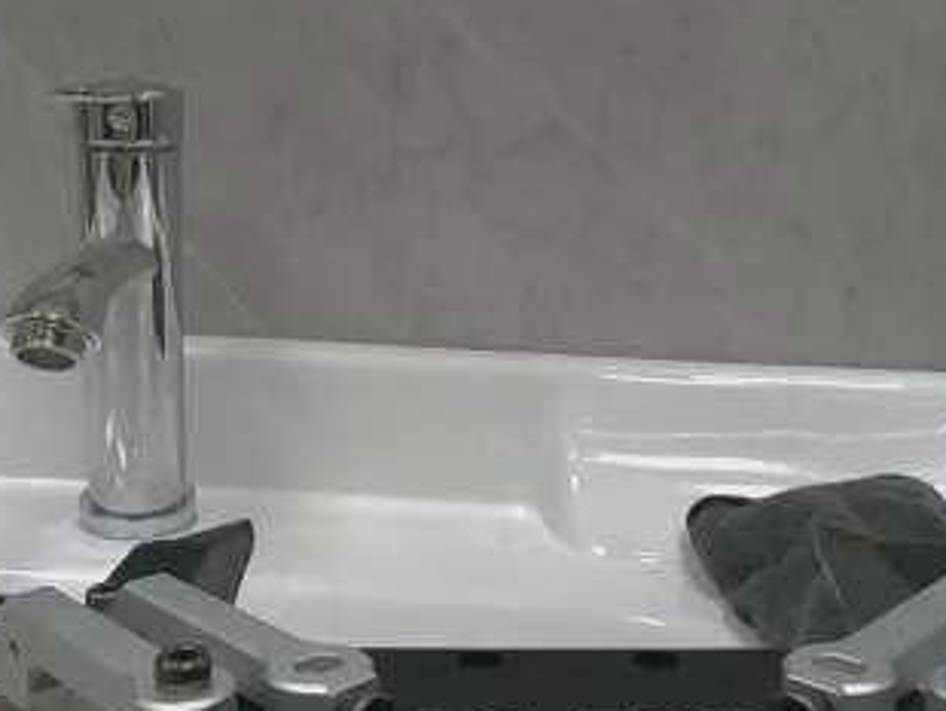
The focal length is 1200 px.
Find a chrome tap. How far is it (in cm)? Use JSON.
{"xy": [62, 324], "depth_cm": 39.6}
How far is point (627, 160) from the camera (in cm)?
56.9
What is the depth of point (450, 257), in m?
0.576
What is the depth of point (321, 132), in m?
0.565
